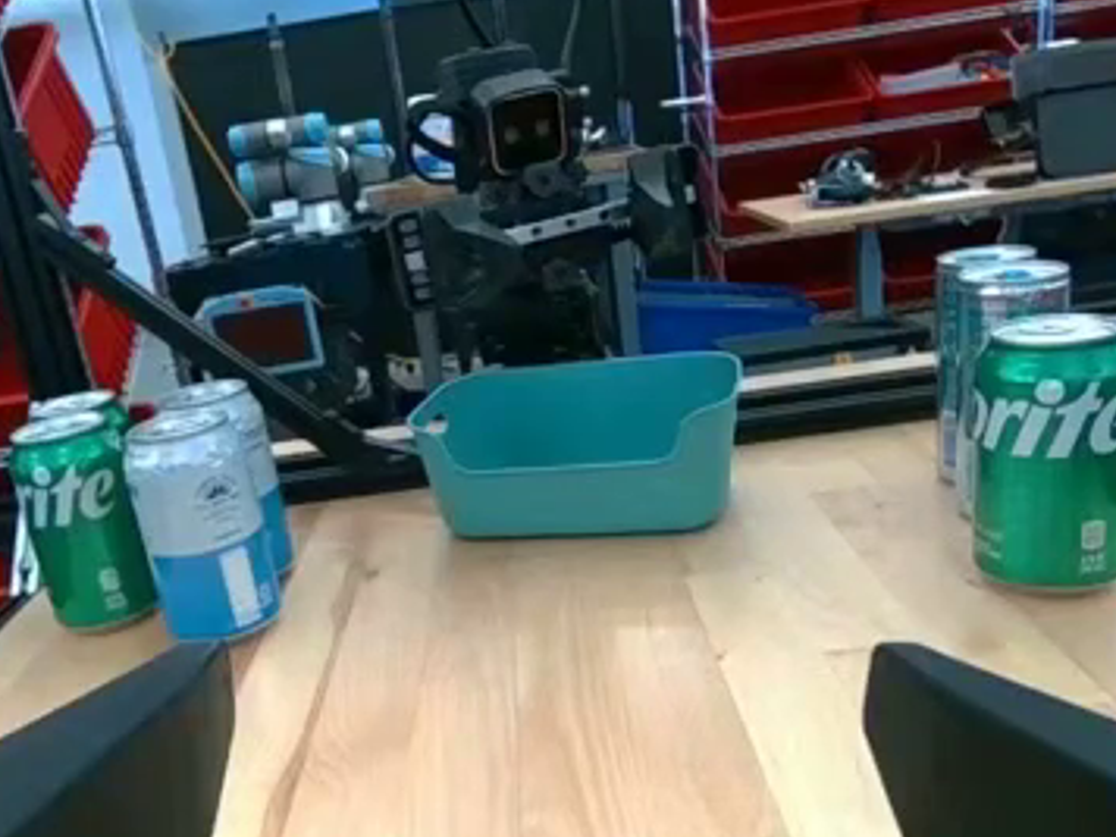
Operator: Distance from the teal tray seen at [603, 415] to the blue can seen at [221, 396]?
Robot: 26.9cm
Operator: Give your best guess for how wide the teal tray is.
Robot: 18.6cm
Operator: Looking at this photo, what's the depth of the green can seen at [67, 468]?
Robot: 56.2cm
